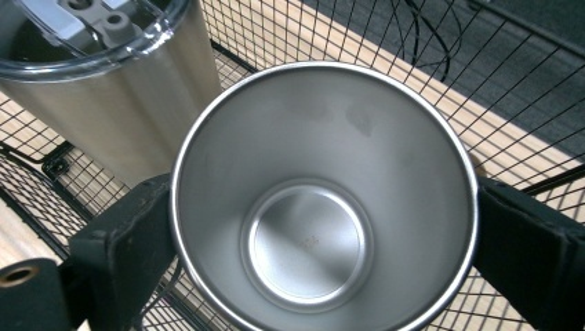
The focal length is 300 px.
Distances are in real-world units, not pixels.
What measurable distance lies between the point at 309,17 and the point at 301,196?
0.298 metres

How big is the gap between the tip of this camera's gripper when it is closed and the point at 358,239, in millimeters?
32

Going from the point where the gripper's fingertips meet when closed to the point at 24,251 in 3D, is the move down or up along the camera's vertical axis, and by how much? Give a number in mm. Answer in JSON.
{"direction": "down", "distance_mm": 62}

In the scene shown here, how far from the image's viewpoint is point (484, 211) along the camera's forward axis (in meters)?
0.078

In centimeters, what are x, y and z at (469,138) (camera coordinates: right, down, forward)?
(18.0, -2.7, 30.3)

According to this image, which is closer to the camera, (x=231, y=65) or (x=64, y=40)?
(x=64, y=40)

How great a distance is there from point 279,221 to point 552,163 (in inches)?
12.22

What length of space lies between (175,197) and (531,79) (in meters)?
1.404

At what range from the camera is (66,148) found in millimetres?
268

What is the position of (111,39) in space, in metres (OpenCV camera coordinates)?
(-0.068, -0.047, 0.111)

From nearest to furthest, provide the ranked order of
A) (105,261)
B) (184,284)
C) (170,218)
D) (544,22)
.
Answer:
(105,261)
(170,218)
(184,284)
(544,22)

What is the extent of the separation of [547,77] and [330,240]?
1396 mm

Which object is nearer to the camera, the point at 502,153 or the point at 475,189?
the point at 475,189

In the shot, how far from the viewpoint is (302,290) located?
11.3 centimetres

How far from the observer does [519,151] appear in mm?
299

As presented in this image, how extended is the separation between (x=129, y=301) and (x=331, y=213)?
0.273ft

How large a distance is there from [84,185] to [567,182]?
13.74 inches

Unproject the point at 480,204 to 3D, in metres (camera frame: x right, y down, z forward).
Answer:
(0.051, 0.011, 0.080)

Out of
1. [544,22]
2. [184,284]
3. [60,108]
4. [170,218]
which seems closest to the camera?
[170,218]

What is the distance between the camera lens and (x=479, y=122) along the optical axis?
0.312 metres

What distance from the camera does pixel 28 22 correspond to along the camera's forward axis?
0.388ft

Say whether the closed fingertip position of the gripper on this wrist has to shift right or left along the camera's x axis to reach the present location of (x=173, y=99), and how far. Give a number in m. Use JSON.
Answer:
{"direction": "left", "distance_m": 0.060}

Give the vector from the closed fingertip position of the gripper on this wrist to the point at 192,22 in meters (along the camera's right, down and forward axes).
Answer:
(-0.049, -0.064, 0.008)

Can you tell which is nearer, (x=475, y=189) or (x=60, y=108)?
(x=475, y=189)

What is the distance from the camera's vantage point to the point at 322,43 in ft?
1.123

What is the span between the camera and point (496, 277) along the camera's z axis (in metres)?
0.077

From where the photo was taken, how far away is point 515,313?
23.7 centimetres
